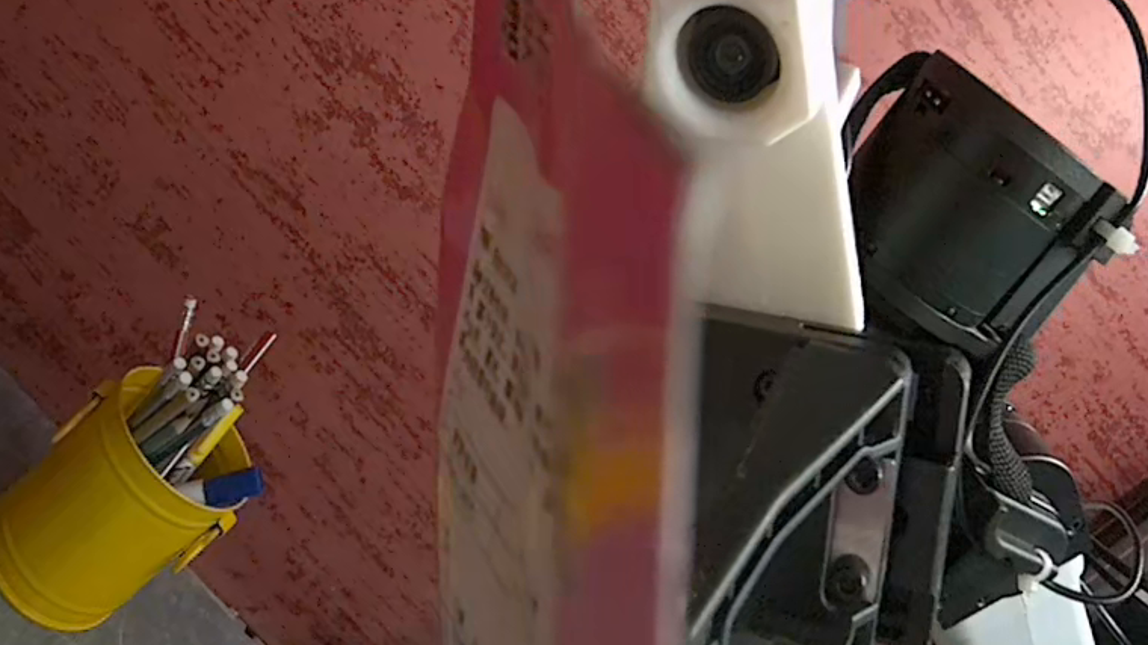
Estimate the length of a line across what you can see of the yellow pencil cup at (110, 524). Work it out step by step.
Physical span ≈ 8.8 cm
Edge pixels: (54, 443), (148, 579)
Span in pixels = √((148 - 54)² + (579 - 443)²) = 165 px
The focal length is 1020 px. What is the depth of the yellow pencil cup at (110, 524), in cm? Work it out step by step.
Distance from the camera = focal length × physical span / span in pixels = 1020 × 8.8 / 165 = 54.4 cm
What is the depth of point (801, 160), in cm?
21.6
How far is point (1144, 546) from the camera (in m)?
0.722
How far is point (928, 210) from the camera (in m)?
0.275
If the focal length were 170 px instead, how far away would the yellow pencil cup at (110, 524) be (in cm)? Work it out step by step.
Distance from the camera = focal length × physical span / span in pixels = 170 × 8.8 / 165 = 9.1 cm
